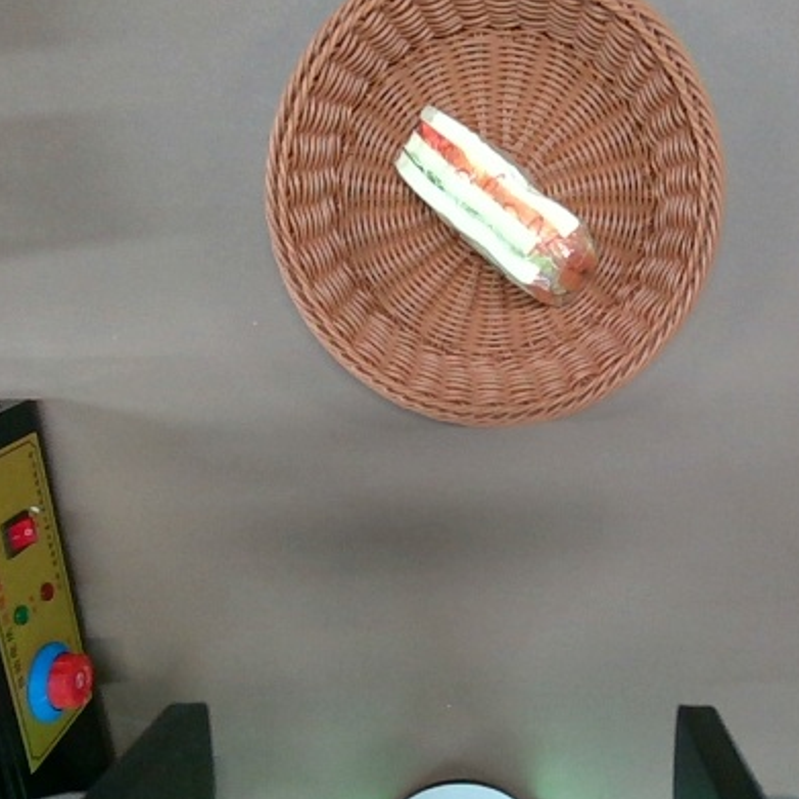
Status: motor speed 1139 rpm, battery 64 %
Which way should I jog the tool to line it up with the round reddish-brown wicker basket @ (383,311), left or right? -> Left
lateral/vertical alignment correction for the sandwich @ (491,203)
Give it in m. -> 0.004 metres to the right and 0.153 metres up
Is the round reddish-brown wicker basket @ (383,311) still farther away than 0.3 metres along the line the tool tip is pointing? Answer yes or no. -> Yes
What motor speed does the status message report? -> 1139 rpm
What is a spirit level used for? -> It is used to check whether a surface is perfectly horizontal or vertical.
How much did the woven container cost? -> The photo doesn't show what it cost, so I can't tell.
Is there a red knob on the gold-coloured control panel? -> Yes, there is.
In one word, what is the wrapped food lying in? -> Basket
